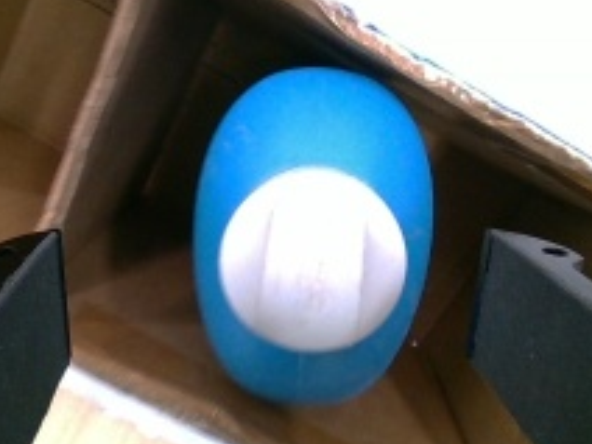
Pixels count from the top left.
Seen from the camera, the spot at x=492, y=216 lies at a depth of 0.30 m.
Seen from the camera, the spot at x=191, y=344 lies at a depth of 0.18 m.
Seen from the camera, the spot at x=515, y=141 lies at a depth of 0.13 m.
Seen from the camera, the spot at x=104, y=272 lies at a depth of 0.19 m.
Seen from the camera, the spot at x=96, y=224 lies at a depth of 0.20 m.
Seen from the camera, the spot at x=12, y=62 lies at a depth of 0.29 m.
